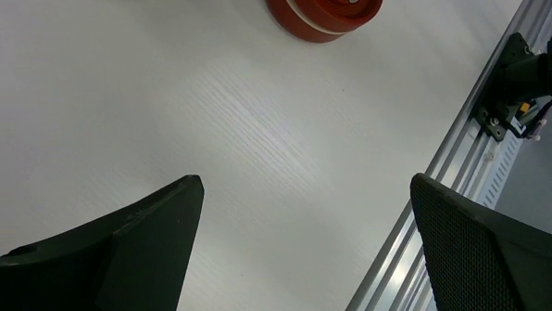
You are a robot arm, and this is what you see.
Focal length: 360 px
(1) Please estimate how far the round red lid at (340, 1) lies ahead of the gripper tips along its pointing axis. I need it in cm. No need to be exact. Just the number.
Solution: 24
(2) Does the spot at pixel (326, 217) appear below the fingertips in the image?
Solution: yes
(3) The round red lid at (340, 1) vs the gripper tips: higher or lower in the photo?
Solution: higher
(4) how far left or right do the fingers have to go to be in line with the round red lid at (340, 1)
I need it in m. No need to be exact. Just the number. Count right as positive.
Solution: +0.03
